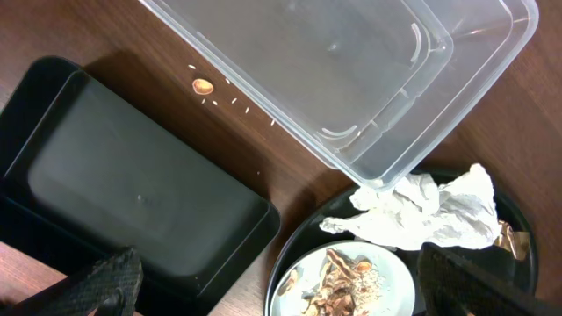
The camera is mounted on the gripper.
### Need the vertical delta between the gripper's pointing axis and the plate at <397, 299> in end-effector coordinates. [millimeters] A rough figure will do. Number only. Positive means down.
+255

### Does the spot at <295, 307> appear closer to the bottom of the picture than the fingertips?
Yes

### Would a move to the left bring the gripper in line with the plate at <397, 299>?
No

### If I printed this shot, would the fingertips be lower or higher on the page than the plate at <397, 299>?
Higher

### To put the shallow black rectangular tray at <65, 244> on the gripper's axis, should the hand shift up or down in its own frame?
down

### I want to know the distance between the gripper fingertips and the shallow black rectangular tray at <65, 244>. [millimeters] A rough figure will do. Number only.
329

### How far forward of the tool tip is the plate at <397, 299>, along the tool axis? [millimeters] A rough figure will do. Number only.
179

